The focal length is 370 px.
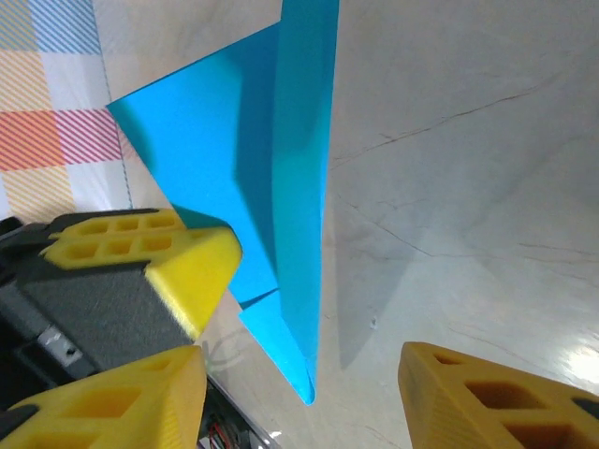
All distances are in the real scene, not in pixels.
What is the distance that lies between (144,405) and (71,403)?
0.044 ft

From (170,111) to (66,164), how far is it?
1.948ft

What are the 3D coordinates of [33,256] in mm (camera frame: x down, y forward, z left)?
(11, 124, 89)

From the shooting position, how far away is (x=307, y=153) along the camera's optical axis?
0.402 ft

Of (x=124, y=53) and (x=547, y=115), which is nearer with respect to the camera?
(x=547, y=115)

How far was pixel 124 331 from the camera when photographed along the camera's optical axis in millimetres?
120

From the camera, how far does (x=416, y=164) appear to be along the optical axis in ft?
0.49

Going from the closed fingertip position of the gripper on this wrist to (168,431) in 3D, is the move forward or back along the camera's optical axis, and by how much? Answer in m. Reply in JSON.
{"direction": "back", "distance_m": 0.026}

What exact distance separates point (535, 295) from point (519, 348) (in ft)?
0.07

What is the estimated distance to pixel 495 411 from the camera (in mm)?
60

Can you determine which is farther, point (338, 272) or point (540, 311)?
point (338, 272)

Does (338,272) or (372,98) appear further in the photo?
(338,272)

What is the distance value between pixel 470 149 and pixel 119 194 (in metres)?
0.65

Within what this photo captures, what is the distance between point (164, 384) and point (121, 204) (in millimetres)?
660

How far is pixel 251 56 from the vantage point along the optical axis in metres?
0.12

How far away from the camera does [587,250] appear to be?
108 millimetres

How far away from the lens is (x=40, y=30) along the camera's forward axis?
1.856 feet

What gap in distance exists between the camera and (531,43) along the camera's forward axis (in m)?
0.11

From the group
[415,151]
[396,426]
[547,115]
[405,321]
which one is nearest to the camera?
[547,115]

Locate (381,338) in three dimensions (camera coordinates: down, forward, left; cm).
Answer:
(5.8, 18.8, -4.4)

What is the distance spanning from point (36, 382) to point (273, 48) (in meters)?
0.13

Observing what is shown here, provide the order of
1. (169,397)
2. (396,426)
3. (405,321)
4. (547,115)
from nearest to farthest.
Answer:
1. (169,397)
2. (547,115)
3. (405,321)
4. (396,426)

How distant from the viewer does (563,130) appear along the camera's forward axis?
10.7 centimetres

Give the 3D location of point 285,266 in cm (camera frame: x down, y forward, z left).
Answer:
(1.5, 13.7, 0.3)

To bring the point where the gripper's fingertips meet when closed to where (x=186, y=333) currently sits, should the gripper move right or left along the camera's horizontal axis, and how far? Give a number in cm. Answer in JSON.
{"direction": "left", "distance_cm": 3.9}

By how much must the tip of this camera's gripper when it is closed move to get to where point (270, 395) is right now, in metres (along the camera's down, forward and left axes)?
(0.110, 0.221, 0.023)

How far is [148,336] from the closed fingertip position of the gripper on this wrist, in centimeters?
5.9
